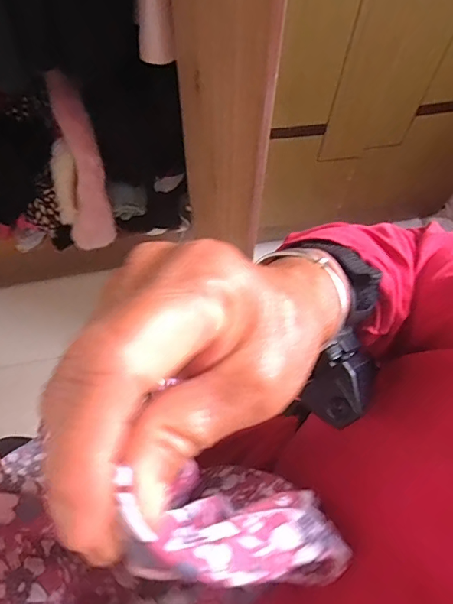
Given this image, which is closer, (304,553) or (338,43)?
(304,553)

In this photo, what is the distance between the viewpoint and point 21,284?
1.205m

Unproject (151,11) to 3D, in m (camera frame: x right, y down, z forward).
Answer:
(-0.125, -0.485, 0.740)

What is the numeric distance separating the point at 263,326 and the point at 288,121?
0.894m

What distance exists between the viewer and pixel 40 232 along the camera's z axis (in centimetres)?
111.0

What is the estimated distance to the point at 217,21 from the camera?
1.525 feet

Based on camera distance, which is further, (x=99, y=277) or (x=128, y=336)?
(x=99, y=277)

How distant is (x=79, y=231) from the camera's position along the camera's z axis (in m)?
1.044

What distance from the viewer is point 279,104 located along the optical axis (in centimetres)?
91.1

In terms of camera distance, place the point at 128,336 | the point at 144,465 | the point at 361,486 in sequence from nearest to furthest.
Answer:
the point at 128,336, the point at 144,465, the point at 361,486

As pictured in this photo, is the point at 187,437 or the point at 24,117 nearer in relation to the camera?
the point at 187,437

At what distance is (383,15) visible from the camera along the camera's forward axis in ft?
2.259

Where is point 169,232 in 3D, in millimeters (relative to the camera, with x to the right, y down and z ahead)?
(-145, -179, 1130)

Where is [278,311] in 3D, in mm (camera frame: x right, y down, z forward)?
(17, 3, 149)

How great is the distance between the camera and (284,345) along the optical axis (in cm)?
14.7

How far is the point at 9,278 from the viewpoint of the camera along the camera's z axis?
119.0 centimetres

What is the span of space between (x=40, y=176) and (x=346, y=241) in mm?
927

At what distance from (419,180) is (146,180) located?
2.659ft

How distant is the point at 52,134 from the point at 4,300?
1.571 ft

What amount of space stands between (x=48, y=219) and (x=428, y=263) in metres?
0.909

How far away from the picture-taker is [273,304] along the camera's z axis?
148 mm

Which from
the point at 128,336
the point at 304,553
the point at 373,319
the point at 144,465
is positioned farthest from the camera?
the point at 373,319

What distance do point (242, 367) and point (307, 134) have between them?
85.5 cm
